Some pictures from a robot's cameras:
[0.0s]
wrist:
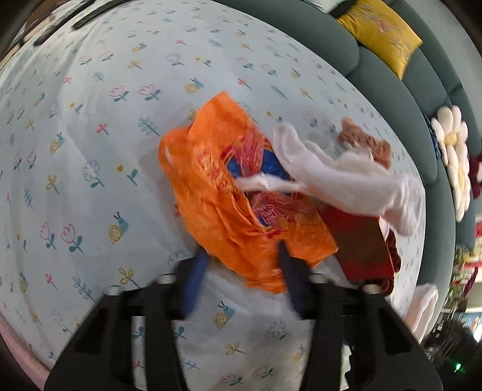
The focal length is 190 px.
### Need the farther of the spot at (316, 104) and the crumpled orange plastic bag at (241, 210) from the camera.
spot at (316, 104)

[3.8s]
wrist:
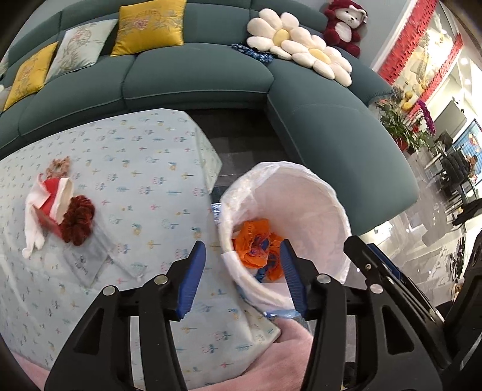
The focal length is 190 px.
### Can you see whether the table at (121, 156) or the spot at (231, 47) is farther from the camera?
spot at (231, 47)

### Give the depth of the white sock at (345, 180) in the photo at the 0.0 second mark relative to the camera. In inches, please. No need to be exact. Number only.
4

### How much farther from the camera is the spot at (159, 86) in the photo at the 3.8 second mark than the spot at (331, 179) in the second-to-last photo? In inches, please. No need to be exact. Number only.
21

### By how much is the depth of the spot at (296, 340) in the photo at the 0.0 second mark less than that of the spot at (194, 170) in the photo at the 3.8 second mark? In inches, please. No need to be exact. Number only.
8

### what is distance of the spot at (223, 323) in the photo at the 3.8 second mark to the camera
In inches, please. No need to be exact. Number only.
9

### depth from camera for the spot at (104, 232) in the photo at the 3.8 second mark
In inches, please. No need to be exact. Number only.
9

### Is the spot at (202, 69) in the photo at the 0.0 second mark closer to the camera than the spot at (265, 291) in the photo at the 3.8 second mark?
Yes

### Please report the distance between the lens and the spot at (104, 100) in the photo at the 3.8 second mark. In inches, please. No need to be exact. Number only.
22

